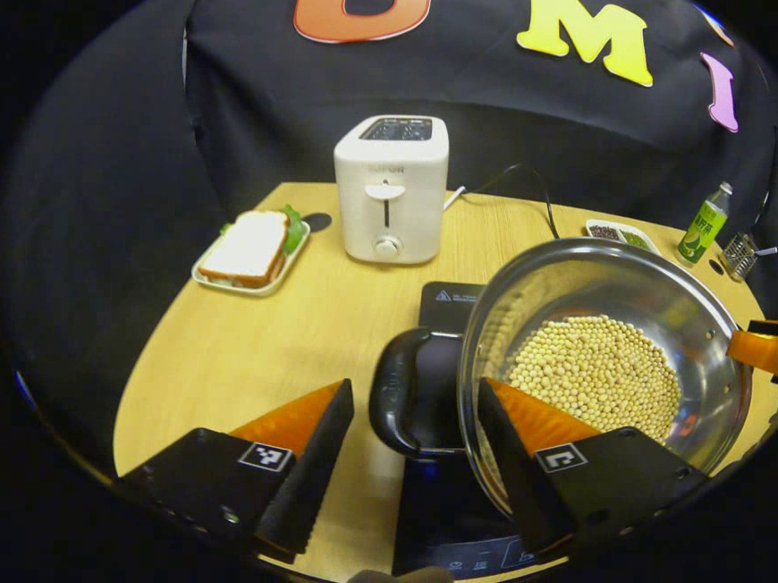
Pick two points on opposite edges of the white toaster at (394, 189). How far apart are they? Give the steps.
True size: about 10.7 cm
Endpoints: (338, 189), (444, 189)
Size in pixels = 444 - 338 = 106 px
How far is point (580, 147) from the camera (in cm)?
47.6
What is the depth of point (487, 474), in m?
0.085
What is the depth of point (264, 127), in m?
0.453
